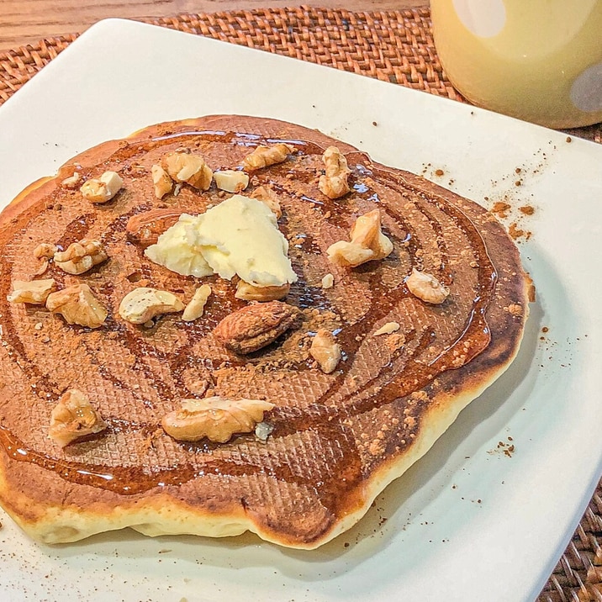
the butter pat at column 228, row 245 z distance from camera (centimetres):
30
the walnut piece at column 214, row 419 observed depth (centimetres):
27
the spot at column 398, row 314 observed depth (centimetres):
30
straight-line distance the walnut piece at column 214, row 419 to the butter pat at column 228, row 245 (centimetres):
5
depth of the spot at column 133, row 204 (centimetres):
32
